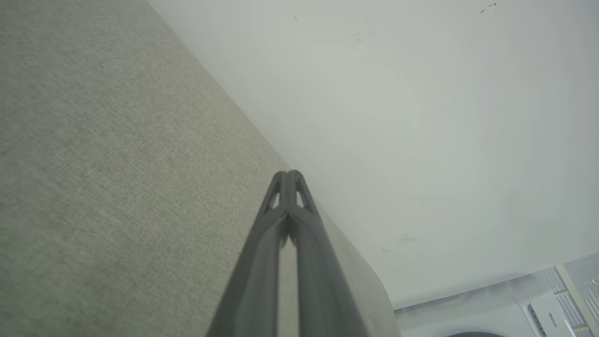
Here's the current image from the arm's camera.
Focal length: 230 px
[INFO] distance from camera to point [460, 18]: 46.3 cm.
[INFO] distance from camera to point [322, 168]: 68.1 cm.
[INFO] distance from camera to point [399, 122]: 59.2 cm.
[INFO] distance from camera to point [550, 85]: 51.4 cm.
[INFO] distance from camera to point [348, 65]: 52.4 cm.
